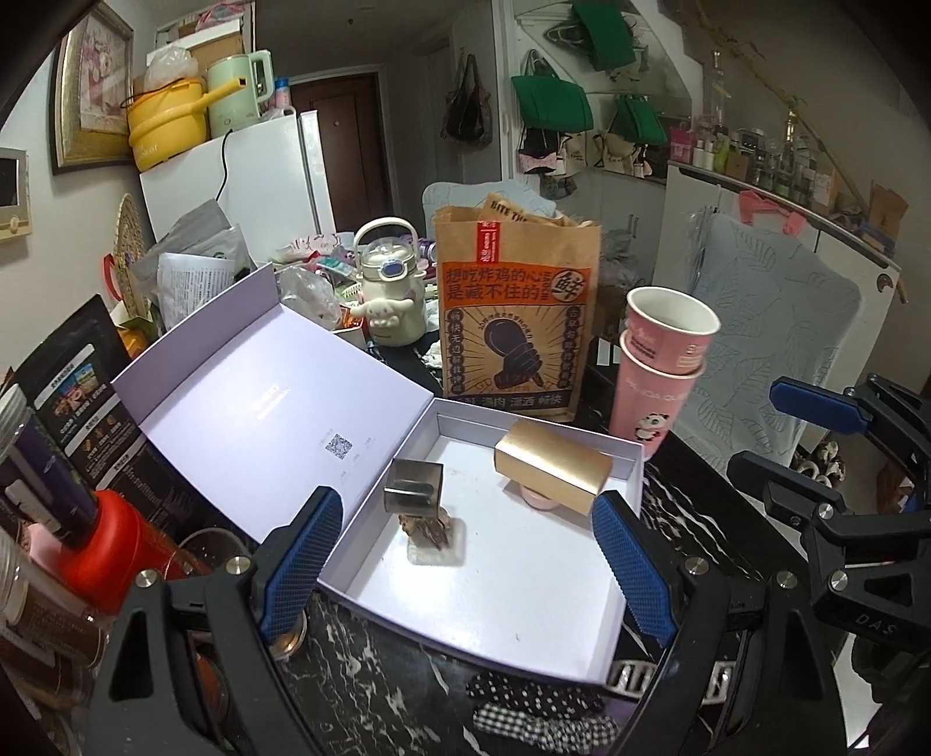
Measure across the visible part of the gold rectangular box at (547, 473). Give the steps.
Real span ≈ 5.8 cm
Edge pixels: (537, 494), (566, 436)
Apparent span = √((566 - 537)² + (494 - 436)²) = 65 px
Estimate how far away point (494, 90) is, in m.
1.46
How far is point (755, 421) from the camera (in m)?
0.62
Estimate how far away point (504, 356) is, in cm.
35.9
